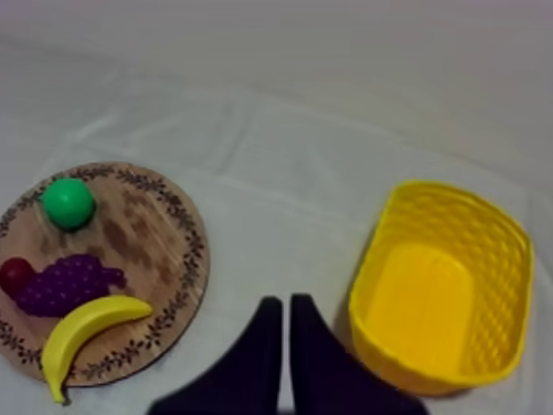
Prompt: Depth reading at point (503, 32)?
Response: 18.4 inches.

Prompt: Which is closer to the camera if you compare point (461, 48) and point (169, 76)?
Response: Point (461, 48).

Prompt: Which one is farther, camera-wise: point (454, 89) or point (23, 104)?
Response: Point (23, 104).

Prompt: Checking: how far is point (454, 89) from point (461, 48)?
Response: 2.6 inches.

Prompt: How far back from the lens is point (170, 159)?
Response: 22.9 inches.

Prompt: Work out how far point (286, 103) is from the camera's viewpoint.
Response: 26.1 inches.

